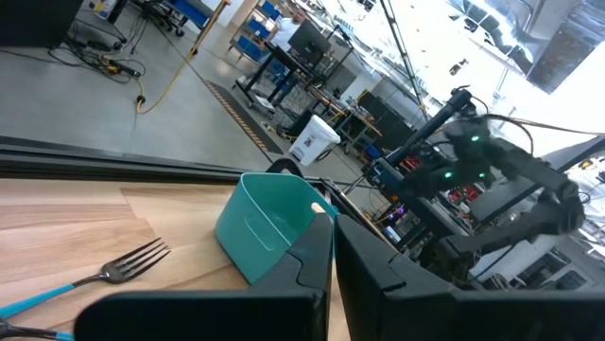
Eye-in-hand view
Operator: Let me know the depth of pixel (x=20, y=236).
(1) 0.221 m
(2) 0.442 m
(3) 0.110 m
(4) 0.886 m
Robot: 1
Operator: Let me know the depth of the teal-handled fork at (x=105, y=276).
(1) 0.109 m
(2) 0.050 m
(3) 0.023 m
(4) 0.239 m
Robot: 4
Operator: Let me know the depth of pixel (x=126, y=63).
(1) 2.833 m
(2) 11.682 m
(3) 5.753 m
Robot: 1
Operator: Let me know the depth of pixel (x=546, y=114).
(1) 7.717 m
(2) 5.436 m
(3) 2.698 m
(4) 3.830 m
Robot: 4
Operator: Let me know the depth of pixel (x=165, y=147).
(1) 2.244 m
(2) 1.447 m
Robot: 1
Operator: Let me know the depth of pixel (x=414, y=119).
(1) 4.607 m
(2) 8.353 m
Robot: 1
